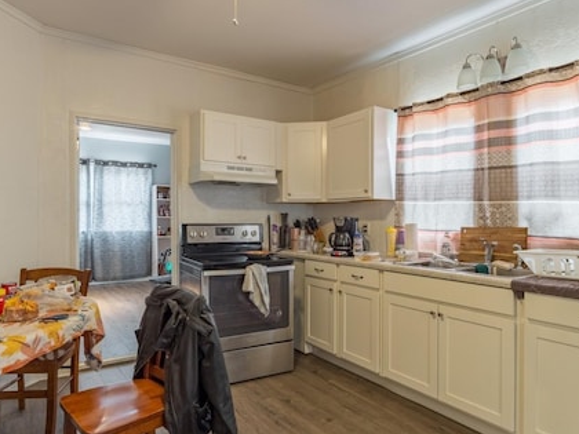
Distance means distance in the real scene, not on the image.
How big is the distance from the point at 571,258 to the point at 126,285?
21.8ft

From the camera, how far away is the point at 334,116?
13.8ft

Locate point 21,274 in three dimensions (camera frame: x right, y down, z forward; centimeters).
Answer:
(-174, 38, 261)

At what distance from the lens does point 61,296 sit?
1.84 metres

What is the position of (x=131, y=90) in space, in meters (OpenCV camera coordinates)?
(-1.31, -1.05, 3.46)

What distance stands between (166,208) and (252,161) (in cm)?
453

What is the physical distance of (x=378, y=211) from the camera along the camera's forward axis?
11.9 feet

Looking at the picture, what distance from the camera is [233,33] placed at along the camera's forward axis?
3.20 metres

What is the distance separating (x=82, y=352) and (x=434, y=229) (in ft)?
10.1

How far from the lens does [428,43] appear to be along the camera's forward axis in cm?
325

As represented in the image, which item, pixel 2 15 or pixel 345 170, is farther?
pixel 345 170

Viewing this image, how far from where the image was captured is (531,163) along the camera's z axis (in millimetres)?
2556

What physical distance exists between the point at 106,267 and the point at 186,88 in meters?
4.63

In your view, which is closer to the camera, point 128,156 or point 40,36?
point 40,36

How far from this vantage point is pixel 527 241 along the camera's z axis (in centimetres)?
252

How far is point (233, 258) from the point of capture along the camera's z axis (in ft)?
11.7

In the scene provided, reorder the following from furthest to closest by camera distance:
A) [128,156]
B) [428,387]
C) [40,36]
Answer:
[128,156] > [40,36] > [428,387]

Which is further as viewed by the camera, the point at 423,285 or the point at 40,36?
the point at 40,36

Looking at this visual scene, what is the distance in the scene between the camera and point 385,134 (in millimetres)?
3413

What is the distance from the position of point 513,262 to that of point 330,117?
239 centimetres

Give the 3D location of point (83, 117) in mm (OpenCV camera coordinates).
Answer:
(-1619, -770, 3253)

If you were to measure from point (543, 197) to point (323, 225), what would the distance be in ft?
7.01

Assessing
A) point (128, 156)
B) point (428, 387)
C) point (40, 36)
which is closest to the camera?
point (428, 387)
